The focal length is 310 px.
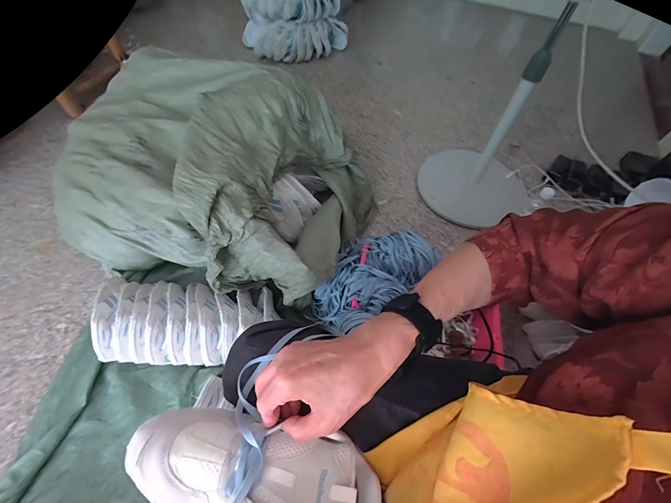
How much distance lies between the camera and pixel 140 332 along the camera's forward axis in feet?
2.234

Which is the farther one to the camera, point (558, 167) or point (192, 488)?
point (558, 167)

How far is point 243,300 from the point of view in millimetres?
771

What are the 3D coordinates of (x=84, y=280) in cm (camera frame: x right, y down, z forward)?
(-73.0, 8.5, 90.0)

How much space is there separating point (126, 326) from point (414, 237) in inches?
28.92

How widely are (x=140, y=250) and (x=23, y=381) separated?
412 millimetres

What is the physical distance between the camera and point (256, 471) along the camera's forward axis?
0.933 ft

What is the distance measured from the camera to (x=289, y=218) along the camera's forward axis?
33.95 inches

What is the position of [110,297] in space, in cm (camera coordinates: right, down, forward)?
(-54.4, 11.0, 74.8)

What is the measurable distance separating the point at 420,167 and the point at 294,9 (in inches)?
34.95

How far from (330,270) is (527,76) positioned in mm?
930

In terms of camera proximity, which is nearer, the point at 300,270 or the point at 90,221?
the point at 300,270

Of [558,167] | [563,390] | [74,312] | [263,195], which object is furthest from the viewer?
[558,167]

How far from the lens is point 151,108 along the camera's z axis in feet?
2.899

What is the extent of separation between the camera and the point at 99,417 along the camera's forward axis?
0.710 meters

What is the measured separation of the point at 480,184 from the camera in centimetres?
129.9

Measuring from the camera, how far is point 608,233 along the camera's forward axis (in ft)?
0.847

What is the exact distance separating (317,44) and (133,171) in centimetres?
120.2

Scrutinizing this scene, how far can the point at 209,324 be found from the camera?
69.8 cm

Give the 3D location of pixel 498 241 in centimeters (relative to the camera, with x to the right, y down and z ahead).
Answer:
(17.1, -1.1, 32.5)

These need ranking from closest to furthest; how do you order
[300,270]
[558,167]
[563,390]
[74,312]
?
[563,390] → [300,270] → [74,312] → [558,167]

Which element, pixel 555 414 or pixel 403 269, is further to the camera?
pixel 403 269

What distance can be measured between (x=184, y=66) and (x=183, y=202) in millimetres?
507
